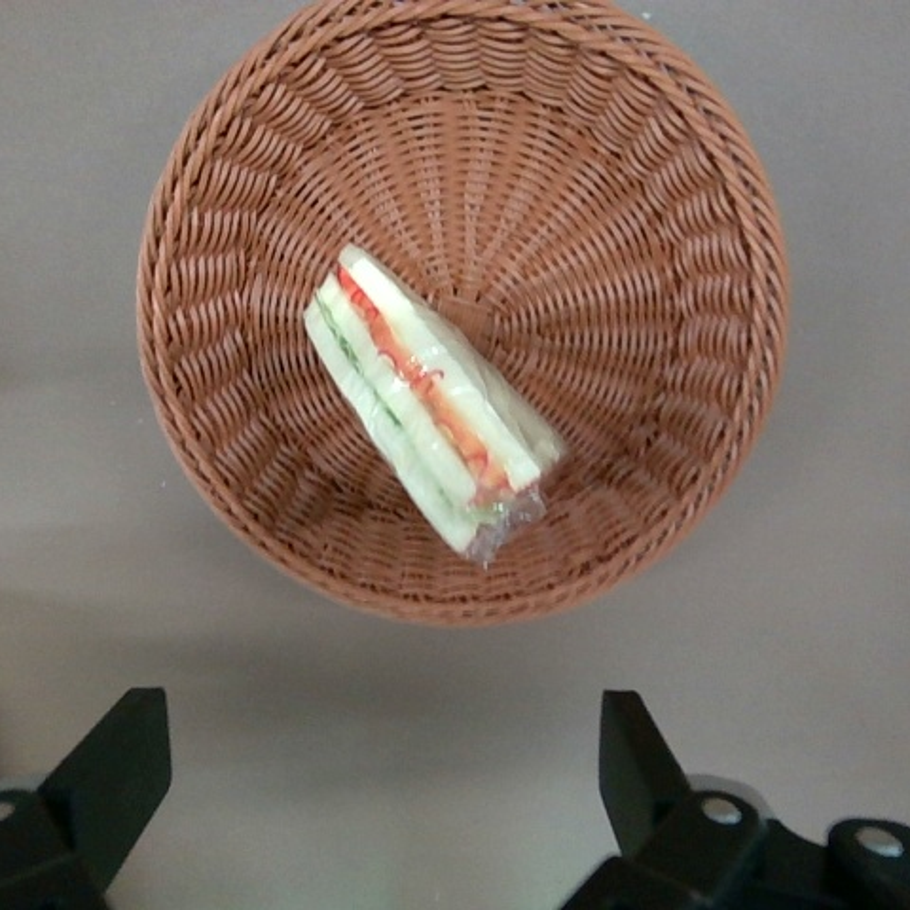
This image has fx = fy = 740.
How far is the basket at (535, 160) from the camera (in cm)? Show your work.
Actual span ≈ 28.7 cm
Edges: (139, 312), (785, 312)
Span in pixels = 785 - 139 = 646 px
Depth = focal length × actual span / span in pixels = 740 × 28.7 / 646 = 32.9 cm
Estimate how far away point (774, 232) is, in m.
0.308
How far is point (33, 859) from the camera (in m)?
0.093
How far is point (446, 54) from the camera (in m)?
0.310
